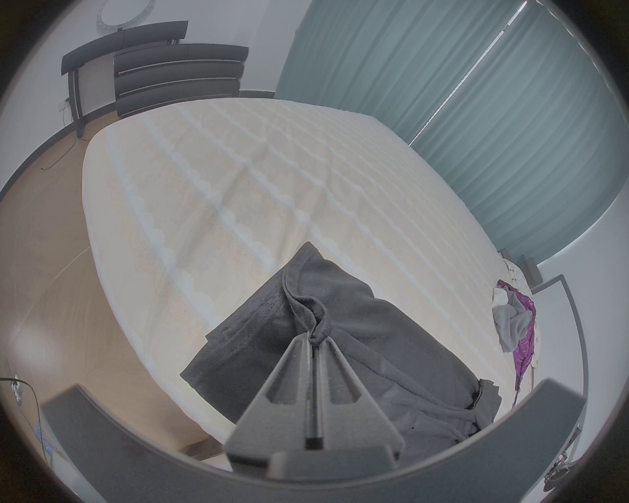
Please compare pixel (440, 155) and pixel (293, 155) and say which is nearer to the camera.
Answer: Looks like pixel (293, 155).
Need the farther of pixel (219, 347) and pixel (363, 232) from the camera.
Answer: I'd go with pixel (363, 232).
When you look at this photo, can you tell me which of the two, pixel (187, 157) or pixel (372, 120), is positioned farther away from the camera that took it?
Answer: The more distant is pixel (372, 120).
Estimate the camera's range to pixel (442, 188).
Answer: Approximately 73.3 centimeters.
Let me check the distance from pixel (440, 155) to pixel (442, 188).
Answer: Around 66.5 centimeters, point to point.
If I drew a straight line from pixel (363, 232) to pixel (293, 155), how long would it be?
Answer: Roughly 18.8 centimeters in a straight line.
